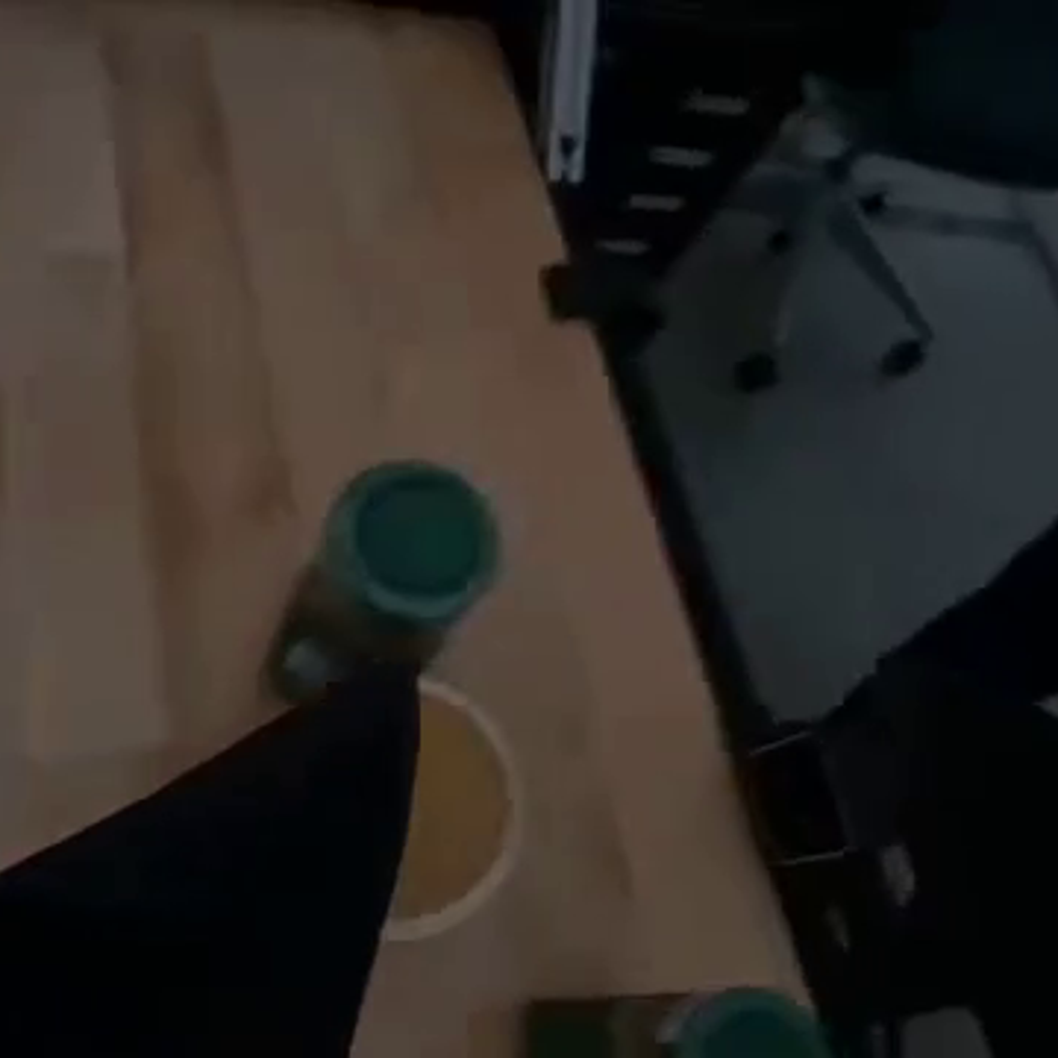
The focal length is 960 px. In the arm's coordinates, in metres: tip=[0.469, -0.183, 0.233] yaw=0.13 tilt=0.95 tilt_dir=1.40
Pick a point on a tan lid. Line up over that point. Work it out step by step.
Tan lid: pixel (451, 809)
Going straight down, the gripper lands at: (322, 959)
Error right in the picture ≈ 0.009 m
Error up in the picture ≈ 0.019 m
Picture right, in the arm's axes = (cos(yaw), sin(yaw)) = (cos(0.13), sin(0.13)) = (0.992, 0.130)
Picture up, in the arm's axes = (-sin(yaw), cos(yaw)) = (-0.130, 0.992)
Move = error right · picture right + error up · picture up = 0.009 · (0.992, 0.130) + 0.019 · (-0.130, 0.992) = (0.006, 0.020) m
Target = tip + move = (0.469, -0.183) + (0.006, 0.020) = (0.475, -0.163) m
Distance to move = √(0.006² + 0.020²) = 0.021 m
Lined up before the move (within 0.02 m)? 0.021 ≥ 0.02, so no
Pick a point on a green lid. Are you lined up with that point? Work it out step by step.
Green lid: pixel (409, 545)
Going straight down, the gripper lands at: (322, 959)
Error right in the picture ≈ -0.007 m (measured in the arm's xy plane; from this camera angle, the point appears right of the landing spot)
Error up in the picture ≈ 0.087 m
Picture right, in the arm's axes = (cos(yaw), sin(yaw)) = (cos(0.13), sin(0.13)) = (0.992, 0.130)
Picture up, in the arm's axes = (-sin(yaw), cos(yaw)) = (-0.130, 0.992)
Move = error right · picture right + error up · picture up = -0.007 · (0.992, 0.130) + 0.087 · (-0.130, 0.992) = (-0.018, 0.085) m
Target = tip + move = (0.469, -0.183) + (-0.018, 0.085) = (0.451, -0.098) m
Distance to move = √((-0.018)² + 0.085²) = 0.087 m
Lined up (within 0.02 m)? 0.087 ≥ 0.02, so no
